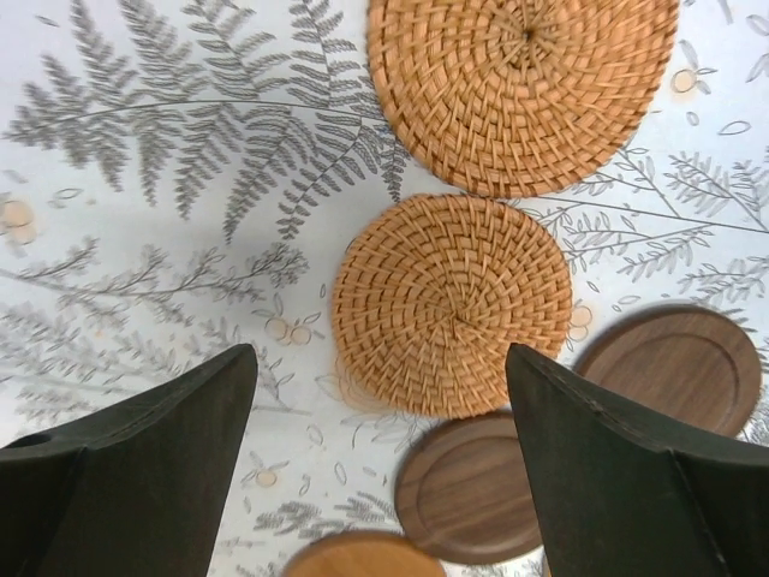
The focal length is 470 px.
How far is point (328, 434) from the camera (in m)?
0.21
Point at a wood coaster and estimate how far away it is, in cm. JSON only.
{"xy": [463, 495], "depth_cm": 22.4}
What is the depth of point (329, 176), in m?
0.18
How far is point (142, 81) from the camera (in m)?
0.16
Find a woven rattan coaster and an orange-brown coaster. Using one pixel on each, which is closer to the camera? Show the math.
Woven rattan coaster: at (513, 96), depth ~ 16.6 cm
Orange-brown coaster: at (367, 553), depth ~ 23.4 cm
Depths: 16.6 < 23.4
Closer to the camera: woven rattan coaster
